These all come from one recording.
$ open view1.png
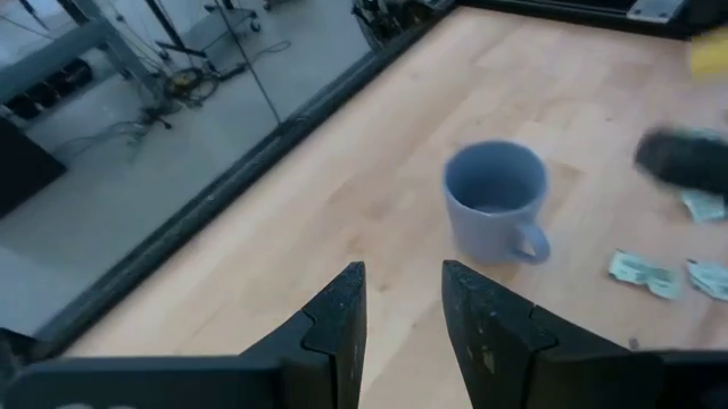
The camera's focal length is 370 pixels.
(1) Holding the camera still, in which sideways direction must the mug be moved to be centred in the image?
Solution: left
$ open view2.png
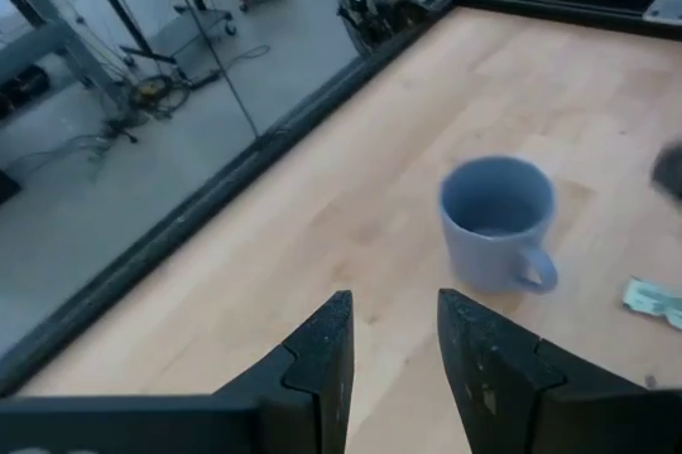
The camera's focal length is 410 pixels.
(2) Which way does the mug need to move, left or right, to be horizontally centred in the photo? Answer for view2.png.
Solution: left
